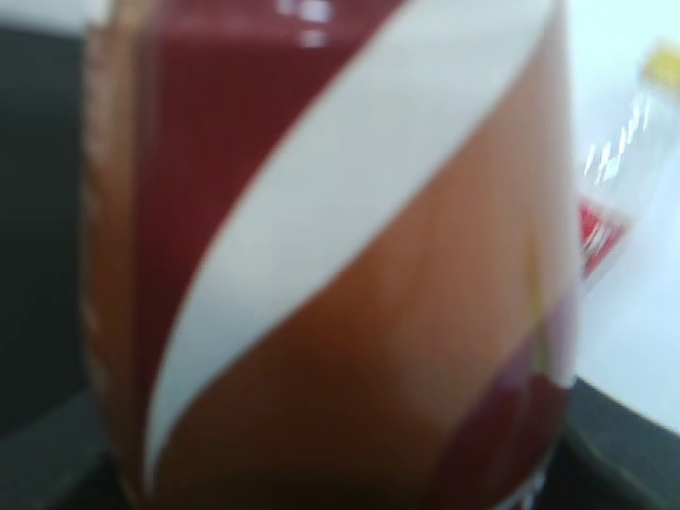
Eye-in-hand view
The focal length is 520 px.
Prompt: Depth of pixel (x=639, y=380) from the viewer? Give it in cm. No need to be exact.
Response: Maybe 36cm.

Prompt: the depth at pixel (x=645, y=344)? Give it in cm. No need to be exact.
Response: Pixel (x=645, y=344) sits about 36cm away.

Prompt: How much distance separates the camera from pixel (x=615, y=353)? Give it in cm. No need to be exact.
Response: Maybe 36cm.

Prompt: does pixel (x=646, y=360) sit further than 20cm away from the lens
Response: Yes

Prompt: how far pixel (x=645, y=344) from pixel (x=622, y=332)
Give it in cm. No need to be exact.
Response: Roughly 2cm.

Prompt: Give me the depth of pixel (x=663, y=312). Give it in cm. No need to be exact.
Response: Looks like 36cm.

